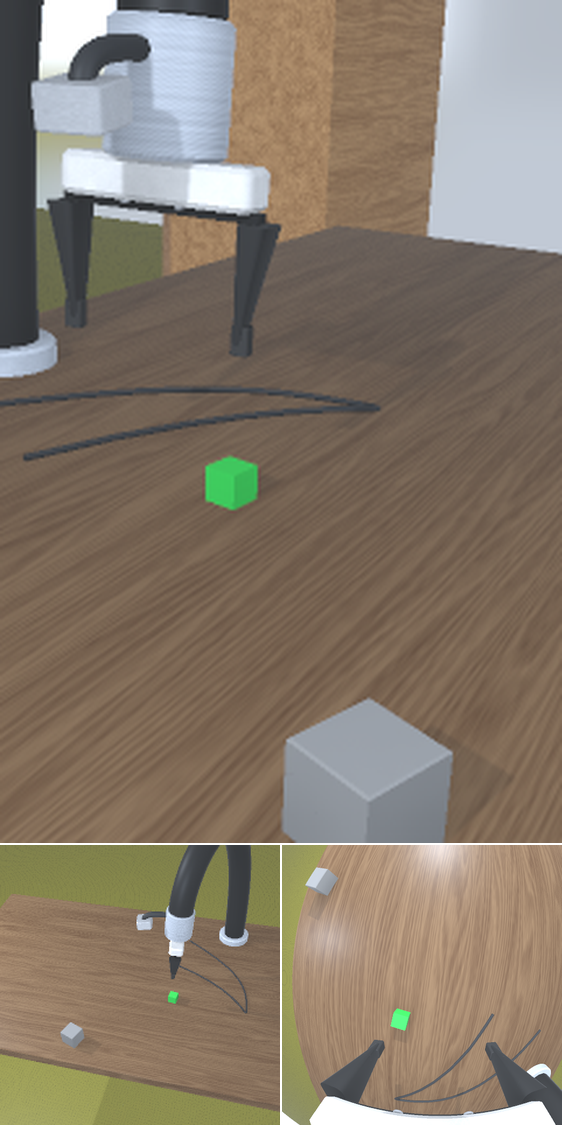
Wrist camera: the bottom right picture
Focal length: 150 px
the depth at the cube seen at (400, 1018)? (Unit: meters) 0.207 meters
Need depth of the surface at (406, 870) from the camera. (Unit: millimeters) 198 millimeters
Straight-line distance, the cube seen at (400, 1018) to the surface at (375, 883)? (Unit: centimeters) 22.7 centimeters
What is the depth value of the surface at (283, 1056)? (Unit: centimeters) 128.1 centimeters
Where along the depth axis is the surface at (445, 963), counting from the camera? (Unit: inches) 8.4 inches
